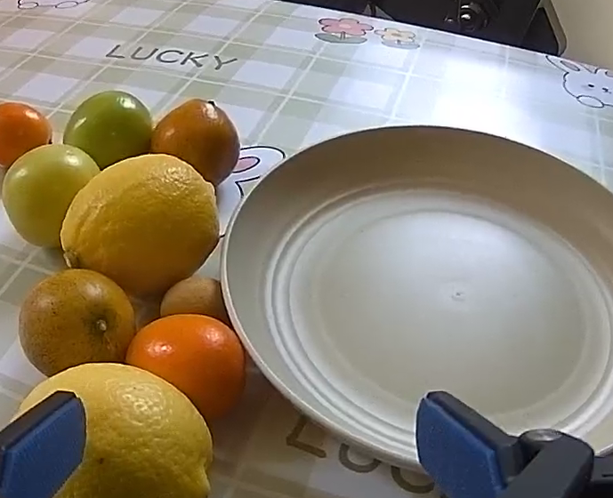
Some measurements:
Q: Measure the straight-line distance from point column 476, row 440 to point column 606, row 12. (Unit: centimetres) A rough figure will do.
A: 128 centimetres
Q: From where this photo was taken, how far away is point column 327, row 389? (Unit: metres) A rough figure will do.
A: 0.24 metres
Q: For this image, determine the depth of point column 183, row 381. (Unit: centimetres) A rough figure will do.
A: 21 centimetres
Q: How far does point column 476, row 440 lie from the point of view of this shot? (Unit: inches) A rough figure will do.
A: 4 inches
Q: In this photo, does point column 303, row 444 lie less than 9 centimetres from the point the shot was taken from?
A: no
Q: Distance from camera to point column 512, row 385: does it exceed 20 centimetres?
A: yes
